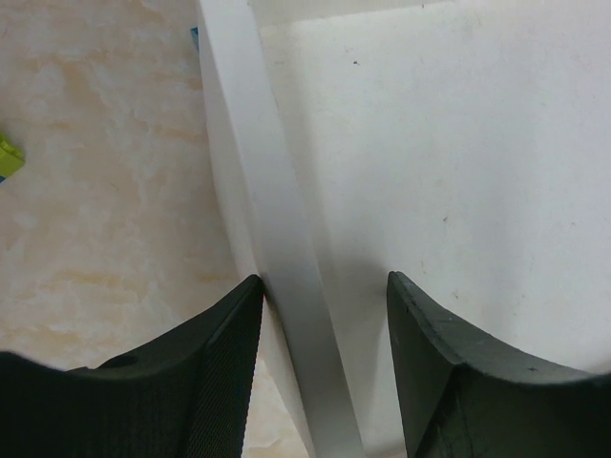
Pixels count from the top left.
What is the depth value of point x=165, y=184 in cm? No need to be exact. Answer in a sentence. The picture puts point x=165, y=184 at a depth of 38 cm.
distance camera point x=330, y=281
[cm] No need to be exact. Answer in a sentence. In this image, the depth of point x=330, y=281 is roughly 15 cm.
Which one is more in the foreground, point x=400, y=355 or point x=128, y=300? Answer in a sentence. Of point x=400, y=355 and point x=128, y=300, the lower depth value goes to point x=400, y=355.
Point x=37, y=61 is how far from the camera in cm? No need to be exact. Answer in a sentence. The camera depth at point x=37, y=61 is 37 cm.
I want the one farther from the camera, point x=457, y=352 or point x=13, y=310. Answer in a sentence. Measured from the camera, the farther of point x=457, y=352 and point x=13, y=310 is point x=13, y=310.
